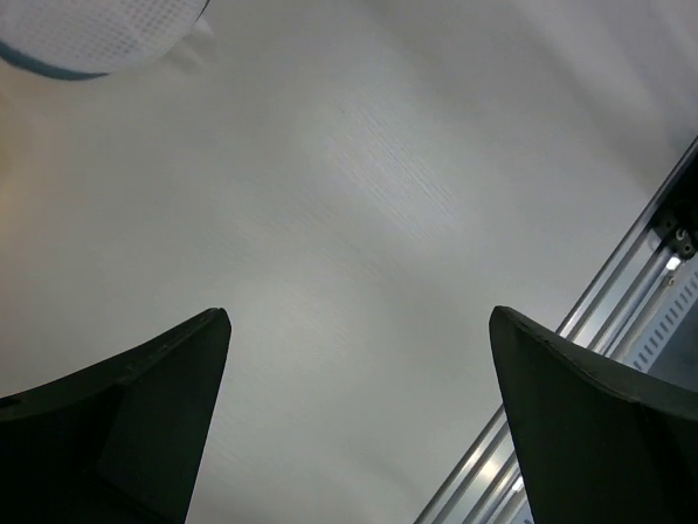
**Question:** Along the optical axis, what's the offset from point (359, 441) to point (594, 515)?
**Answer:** -32.5 cm.

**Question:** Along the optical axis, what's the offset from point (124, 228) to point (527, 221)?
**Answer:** 10.3 cm.

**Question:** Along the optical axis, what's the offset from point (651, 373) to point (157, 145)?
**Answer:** -17.0 cm.

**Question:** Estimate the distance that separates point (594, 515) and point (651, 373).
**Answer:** 52.3 cm.

